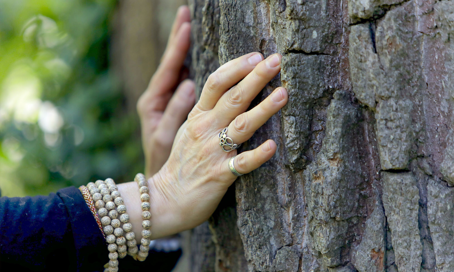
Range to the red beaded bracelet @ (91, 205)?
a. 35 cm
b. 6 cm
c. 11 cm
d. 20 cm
a.
